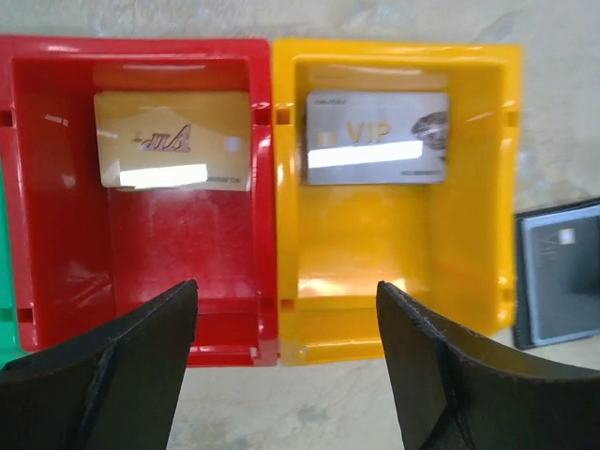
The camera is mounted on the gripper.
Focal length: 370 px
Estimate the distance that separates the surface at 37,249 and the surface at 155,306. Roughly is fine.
99 millimetres.
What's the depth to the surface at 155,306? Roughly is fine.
112 millimetres.
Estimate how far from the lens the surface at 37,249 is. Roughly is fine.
169 millimetres.
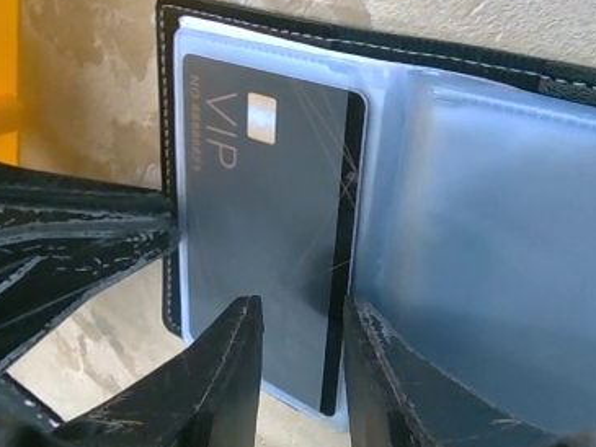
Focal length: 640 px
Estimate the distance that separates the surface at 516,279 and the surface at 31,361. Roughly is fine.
243 millimetres.
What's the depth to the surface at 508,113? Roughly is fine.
116 millimetres.
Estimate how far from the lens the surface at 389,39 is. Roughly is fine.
132 millimetres.
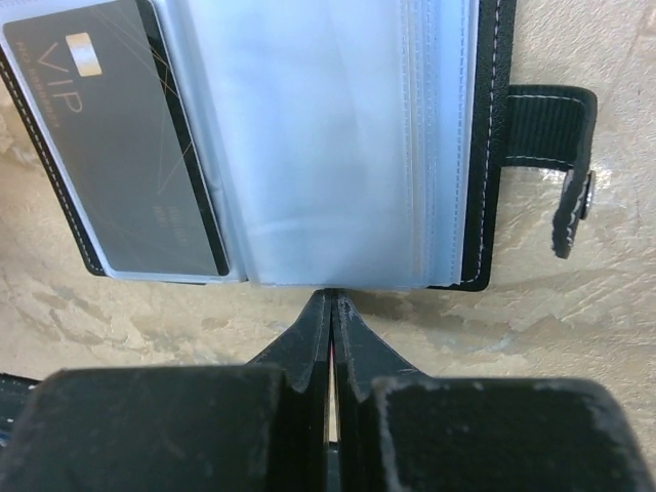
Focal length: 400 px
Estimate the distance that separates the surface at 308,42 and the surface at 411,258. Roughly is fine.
67 millimetres.
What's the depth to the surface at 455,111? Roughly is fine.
102 millimetres.
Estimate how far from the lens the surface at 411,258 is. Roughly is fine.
125 millimetres.
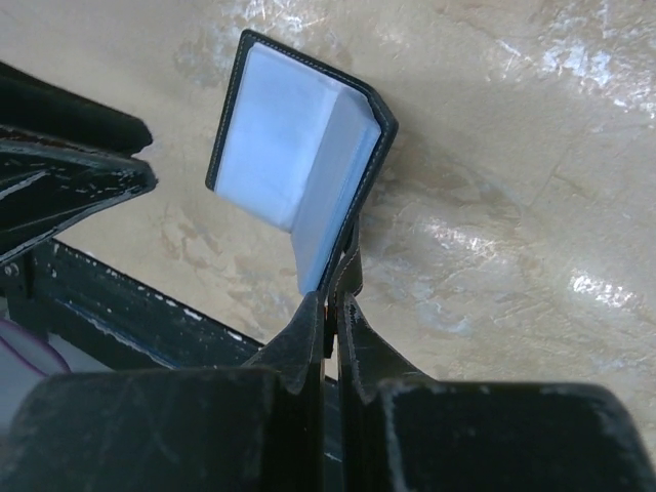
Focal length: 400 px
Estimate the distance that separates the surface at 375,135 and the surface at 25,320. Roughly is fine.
475 millimetres.
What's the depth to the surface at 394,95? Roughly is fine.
212 millimetres.
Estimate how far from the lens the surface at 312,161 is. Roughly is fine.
231 millimetres.
